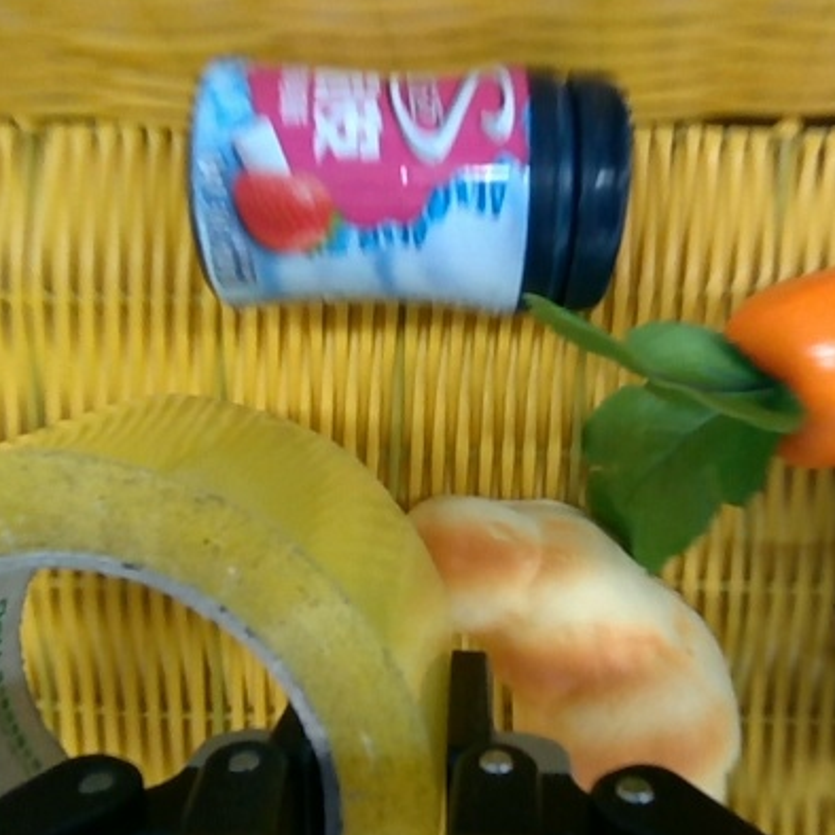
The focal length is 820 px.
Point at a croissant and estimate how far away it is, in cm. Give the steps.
Position in the image: (590, 634)
Opposite edges: (416, 509), (728, 773)
Size in pixels = √((728 − 416)² + (773 − 509)²) = 409 px
Actual size ≈ 8.8 cm
Distance from the camera = focal length × actual size / size in pixels = 820 × 8.8 / 409 = 17.6 cm
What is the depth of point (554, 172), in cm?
14.6
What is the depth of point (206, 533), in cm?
10.7
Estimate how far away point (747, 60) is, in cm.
17.0
